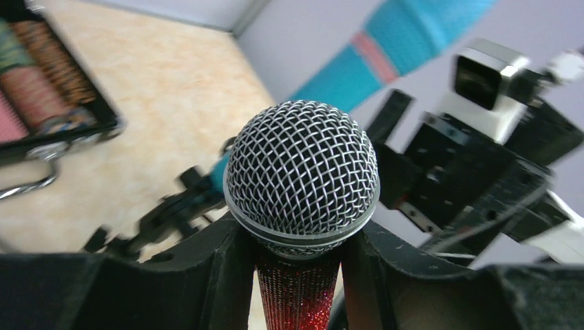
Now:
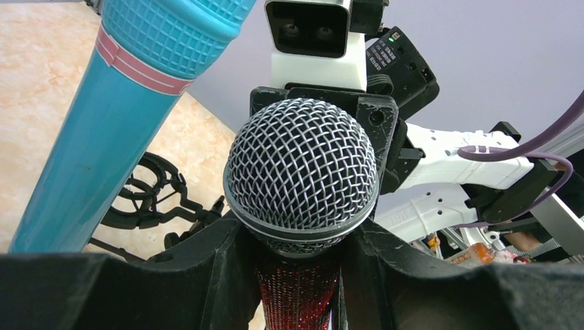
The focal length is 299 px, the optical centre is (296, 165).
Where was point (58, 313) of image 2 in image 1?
on the gripper
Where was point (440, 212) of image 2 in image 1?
hidden
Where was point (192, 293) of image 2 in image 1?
on the gripper
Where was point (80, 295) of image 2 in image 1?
on the gripper
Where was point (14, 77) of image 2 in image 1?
[174, 74]
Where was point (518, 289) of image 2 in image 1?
on the gripper
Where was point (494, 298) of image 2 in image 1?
on the gripper
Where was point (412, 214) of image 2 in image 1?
hidden
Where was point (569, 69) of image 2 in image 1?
out of view
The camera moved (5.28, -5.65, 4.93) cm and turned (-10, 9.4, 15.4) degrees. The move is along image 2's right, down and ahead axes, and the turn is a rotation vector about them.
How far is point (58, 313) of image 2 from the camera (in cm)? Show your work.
In image 1: it moves with the camera, so can't triangulate
Depth by eye: about 3.0 cm
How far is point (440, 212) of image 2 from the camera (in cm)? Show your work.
In image 1: hidden, so can't triangulate
Depth by eye: about 45.0 cm
